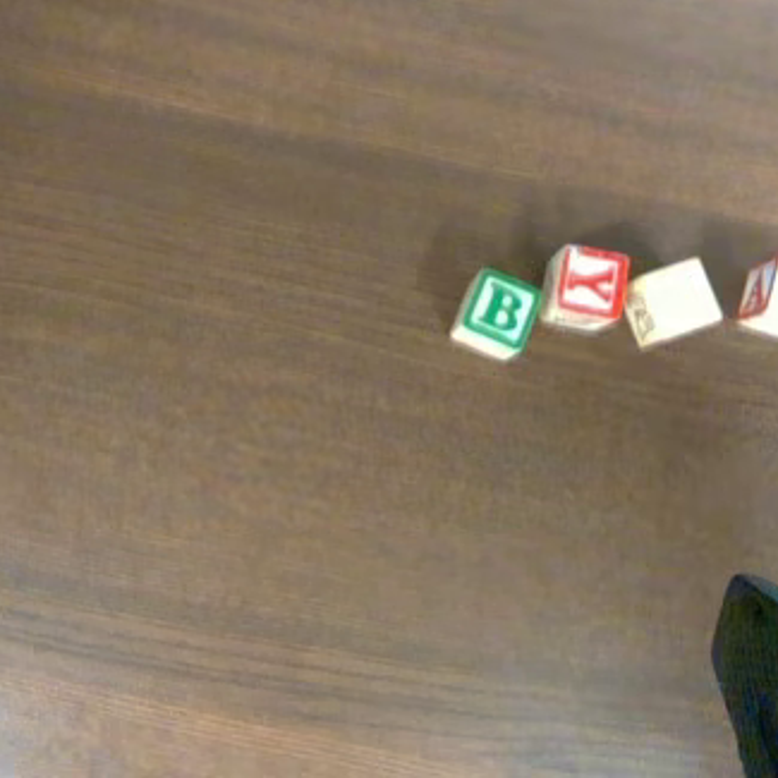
Prompt: Determine if the end effector, advanced 20 cm along its pointing direction, would still be short of the red-lettered cube at pixel (582, 286). Reply YES or NO.
Response: YES.

Prompt: How should I move, left or right, to get my gripper in line with the red-lettered cube at pixel (582, 286)? Reply in plain English.
Response: Relative to the end effector, the red-lettered cube at pixel (582, 286) falls on the right.

Prompt: How far in front of the tool tip does the pale block at pixel (671, 302) sit along the gripper's axis, ignoring sideways offset in cm? No need to be exact. Reply in plain English.
Response: In the gripper's forward direction, the gap from the tips to the pale block at pixel (671, 302) measures 25 cm.

Prompt: Need the left-right offset of the pale block at pixel (671, 302) wrt the fingertips. I need it in cm. No need to be exact. Reply in plain English.
Response: Seen from the wrist camera, the pale block at pixel (671, 302) is offset from the fingertips by 15 cm to the right.

